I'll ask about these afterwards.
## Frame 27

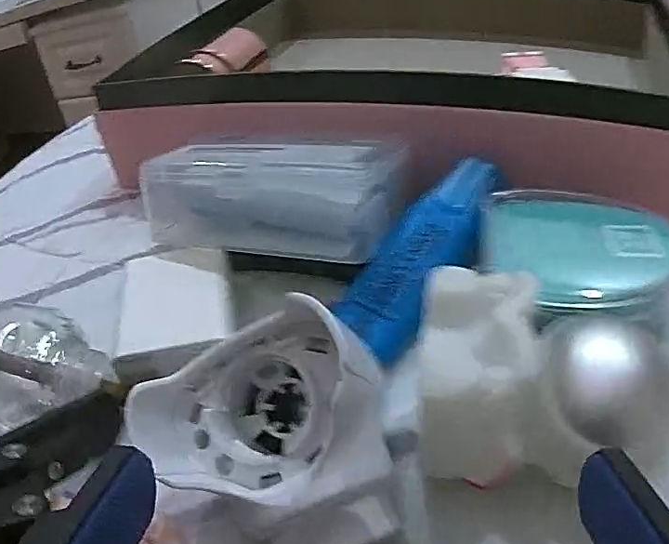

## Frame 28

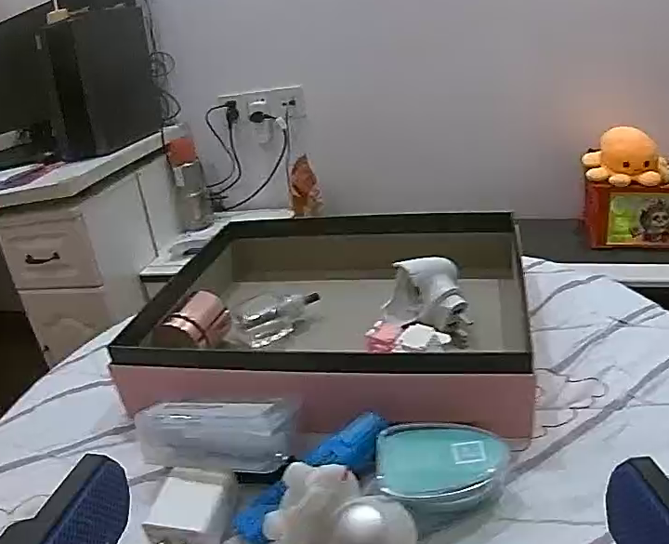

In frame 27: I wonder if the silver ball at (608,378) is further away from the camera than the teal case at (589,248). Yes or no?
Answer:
no
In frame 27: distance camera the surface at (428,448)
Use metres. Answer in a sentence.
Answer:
From the lens, the surface at (428,448) is about 0.117 m away.
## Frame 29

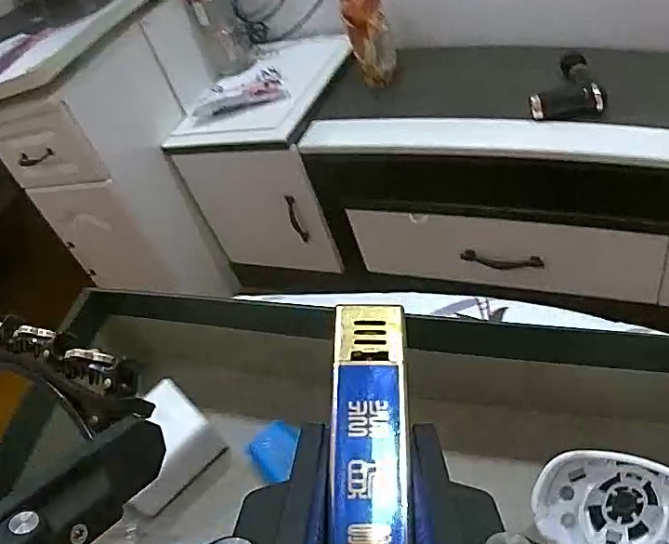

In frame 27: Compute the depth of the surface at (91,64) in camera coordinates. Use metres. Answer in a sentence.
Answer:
The range from the camera to the surface at (91,64) is 1.117 m.
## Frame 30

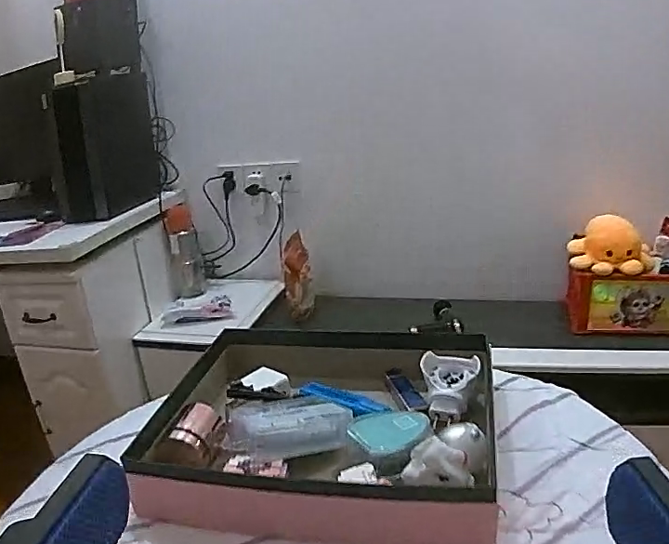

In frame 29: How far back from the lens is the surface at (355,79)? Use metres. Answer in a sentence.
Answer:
The surface at (355,79) has a depth from the camera of 1.117 m.
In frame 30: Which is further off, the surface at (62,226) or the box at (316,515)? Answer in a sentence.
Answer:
Seen from the camera, of the surface at (62,226) and the box at (316,515) the further one is the surface at (62,226).
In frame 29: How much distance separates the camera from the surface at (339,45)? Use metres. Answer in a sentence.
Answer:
From where the picture was taken, the surface at (339,45) is about 1.159 m away.
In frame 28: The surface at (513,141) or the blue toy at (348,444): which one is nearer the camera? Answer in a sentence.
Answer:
The surface at (513,141) and the blue toy at (348,444) differ in depth, and the closer of them is the blue toy at (348,444).
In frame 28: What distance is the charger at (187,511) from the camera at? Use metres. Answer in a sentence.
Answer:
From the lens, the charger at (187,511) is about 0.277 m away.
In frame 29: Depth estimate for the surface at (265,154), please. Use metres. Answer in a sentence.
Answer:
Along the camera's viewing axis, the surface at (265,154) is 1.024 m out.
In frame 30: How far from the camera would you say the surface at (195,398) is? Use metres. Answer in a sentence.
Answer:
The camera is separated from the surface at (195,398) by 0.532 m.
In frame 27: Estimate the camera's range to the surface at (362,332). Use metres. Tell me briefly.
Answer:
The surface at (362,332) sits 0.165 m from the camera.
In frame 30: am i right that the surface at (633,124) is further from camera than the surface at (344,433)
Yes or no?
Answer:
yes
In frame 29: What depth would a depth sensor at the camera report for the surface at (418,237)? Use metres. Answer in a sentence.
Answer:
The distance between the lens and the surface at (418,237) is 1.064 m.
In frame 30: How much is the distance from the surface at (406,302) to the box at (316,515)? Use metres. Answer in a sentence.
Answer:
The box at (316,515) lies at a distance from the surface at (406,302) of about 1.228 m.
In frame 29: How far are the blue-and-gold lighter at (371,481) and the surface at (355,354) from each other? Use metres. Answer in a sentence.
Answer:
The blue-and-gold lighter at (371,481) and the surface at (355,354) are 0.027 m apart.
